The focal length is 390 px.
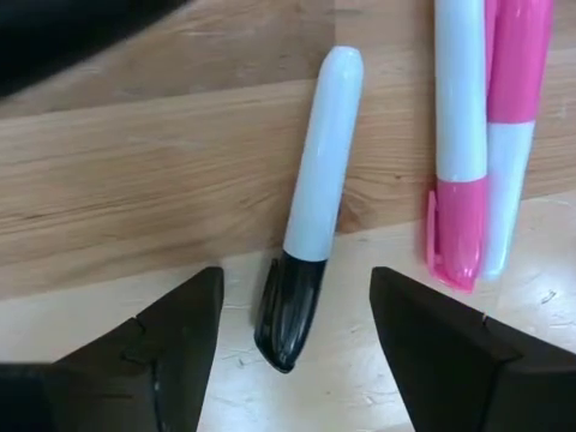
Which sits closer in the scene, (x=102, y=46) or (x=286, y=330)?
(x=102, y=46)

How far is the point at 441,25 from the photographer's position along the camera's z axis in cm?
8.8

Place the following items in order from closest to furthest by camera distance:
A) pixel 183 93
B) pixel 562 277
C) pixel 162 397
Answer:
pixel 162 397 < pixel 183 93 < pixel 562 277

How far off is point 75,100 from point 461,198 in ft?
0.306

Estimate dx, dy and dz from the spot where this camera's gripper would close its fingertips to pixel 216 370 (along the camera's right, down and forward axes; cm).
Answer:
(-2.4, 2.5, 0.2)

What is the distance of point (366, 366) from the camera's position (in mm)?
124

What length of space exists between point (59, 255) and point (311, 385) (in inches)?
3.26

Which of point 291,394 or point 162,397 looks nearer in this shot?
point 162,397

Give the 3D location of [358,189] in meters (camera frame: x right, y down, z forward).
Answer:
(0.018, -0.007, 0.101)

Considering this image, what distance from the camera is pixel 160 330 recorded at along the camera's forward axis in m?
0.067

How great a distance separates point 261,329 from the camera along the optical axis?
0.341ft

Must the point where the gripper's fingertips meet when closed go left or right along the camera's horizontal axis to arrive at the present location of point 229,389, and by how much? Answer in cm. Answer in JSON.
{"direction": "left", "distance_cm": 2.0}

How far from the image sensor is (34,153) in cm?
7.8

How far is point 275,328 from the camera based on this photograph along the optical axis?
3.89 inches

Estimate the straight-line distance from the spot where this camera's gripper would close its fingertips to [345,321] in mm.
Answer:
18

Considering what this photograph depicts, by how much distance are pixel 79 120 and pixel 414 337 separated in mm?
84

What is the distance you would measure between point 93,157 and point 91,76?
0.017 meters

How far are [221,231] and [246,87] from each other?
35 mm

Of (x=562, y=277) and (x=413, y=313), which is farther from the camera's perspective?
(x=562, y=277)

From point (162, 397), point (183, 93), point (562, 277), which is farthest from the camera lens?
point (562, 277)

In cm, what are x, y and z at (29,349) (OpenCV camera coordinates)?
(-6.6, 3.4, 9.4)

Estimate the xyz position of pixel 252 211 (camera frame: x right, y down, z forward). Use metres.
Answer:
(-0.009, -0.001, 0.096)

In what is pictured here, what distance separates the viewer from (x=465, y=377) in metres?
0.068

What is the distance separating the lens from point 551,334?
142mm

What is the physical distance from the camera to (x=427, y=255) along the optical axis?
0.114 m

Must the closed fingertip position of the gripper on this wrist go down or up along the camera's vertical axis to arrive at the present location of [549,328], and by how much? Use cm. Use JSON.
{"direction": "down", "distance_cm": 1.9}
